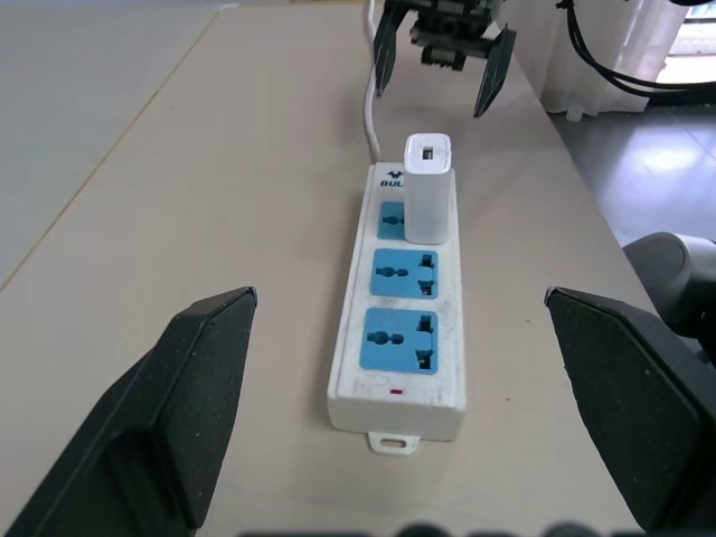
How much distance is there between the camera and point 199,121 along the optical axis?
16.23 inches

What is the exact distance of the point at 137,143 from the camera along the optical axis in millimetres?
387

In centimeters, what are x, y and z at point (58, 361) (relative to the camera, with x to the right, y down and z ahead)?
(-16.0, 4.9, 23.3)

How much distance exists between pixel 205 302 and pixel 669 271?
43.6 centimetres

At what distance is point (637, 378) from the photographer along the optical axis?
0.070 metres

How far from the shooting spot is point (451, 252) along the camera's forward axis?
23.4 cm

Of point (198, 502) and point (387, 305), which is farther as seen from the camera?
point (387, 305)

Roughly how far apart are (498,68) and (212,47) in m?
0.409

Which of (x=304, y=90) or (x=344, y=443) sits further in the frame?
(x=304, y=90)

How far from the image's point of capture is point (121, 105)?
0.437m

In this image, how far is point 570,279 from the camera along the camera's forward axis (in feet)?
0.861

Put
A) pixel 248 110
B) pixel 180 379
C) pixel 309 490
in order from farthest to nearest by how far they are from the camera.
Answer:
pixel 248 110 → pixel 309 490 → pixel 180 379

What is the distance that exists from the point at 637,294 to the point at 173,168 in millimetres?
343

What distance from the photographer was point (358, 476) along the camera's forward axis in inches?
7.41

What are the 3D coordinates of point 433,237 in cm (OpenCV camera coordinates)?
(4.0, -1.7, 23.6)

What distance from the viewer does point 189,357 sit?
0.068 meters

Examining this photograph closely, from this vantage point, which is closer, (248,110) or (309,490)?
(309,490)

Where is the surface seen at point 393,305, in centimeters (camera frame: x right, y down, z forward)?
(1.7, 1.7, 21.2)

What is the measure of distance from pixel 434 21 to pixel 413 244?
17.5cm

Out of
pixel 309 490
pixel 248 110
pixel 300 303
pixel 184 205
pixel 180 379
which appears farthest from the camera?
pixel 248 110

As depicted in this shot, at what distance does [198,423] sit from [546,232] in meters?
0.271

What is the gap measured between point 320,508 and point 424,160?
0.543 feet

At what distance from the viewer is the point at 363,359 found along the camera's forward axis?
0.192 m
